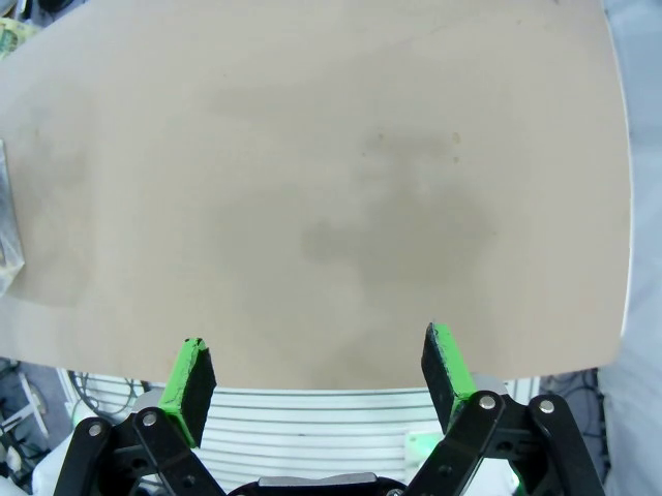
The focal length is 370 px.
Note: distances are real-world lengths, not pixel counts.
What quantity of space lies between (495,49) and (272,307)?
15.60 inches

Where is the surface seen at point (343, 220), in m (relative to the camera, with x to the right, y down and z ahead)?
(0.013, -0.037, 0.410)

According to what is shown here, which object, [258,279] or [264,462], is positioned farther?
[264,462]

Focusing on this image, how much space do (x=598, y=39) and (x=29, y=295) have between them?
3.100ft

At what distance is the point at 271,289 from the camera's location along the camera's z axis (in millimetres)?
442

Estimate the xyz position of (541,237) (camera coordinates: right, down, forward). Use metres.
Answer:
(0.238, -0.020, 0.382)

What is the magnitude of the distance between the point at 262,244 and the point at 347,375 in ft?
0.635

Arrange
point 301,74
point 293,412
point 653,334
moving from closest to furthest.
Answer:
point 301,74 < point 293,412 < point 653,334

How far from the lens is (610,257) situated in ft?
1.221

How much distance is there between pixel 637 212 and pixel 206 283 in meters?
1.353

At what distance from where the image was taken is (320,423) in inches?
24.18

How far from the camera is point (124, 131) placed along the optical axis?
425mm

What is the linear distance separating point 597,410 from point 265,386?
1512mm

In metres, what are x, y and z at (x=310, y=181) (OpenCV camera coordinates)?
(-0.023, -0.080, 0.406)

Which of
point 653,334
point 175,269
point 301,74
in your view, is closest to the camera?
point 301,74

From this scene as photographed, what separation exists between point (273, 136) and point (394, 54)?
16.1cm

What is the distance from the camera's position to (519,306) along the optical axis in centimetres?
40.4

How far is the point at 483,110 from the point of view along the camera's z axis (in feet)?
1.181

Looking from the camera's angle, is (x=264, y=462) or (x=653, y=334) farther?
(x=653, y=334)

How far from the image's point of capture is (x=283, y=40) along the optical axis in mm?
373

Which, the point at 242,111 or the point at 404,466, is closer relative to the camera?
the point at 242,111

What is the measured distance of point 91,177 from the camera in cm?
44.8

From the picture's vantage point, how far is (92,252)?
0.474m
